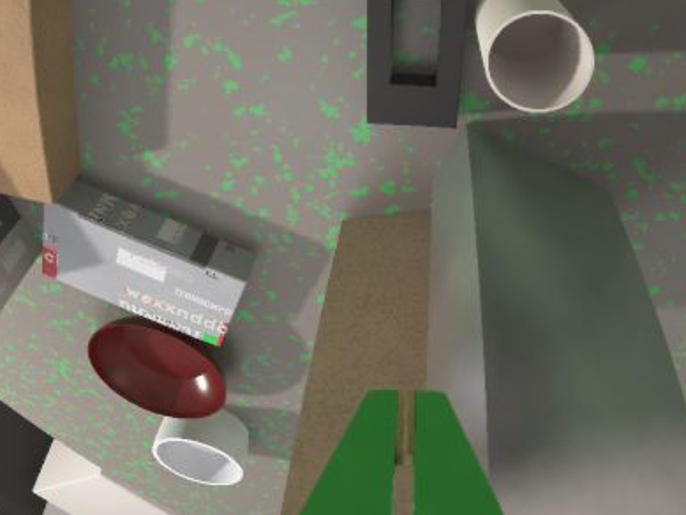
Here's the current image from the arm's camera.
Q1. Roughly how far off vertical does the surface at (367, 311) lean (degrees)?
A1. 0

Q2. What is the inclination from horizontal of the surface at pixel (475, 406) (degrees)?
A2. 90

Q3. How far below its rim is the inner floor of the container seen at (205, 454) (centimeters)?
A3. 3.2

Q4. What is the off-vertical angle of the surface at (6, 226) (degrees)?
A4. 0

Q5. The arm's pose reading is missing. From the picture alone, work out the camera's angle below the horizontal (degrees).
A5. 49

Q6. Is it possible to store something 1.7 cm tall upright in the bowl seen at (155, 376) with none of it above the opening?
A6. yes

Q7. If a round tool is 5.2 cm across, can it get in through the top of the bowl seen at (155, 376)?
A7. yes

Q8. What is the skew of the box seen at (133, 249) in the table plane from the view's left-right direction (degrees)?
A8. 24

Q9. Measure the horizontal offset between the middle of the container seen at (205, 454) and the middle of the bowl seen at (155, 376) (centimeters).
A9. 11.4

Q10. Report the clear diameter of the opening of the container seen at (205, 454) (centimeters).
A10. 7.7

